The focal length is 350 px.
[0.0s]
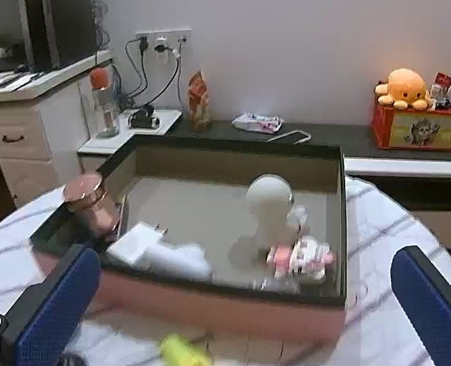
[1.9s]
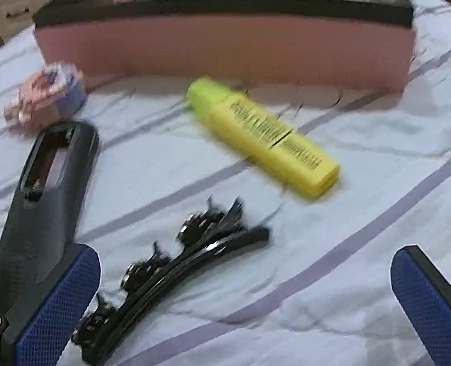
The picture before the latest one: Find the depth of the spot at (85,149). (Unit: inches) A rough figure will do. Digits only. 48
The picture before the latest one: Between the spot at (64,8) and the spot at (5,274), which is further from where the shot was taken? spot at (64,8)
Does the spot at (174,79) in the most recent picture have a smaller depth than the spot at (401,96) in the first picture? Yes
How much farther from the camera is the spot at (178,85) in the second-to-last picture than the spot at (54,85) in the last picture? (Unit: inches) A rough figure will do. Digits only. 47
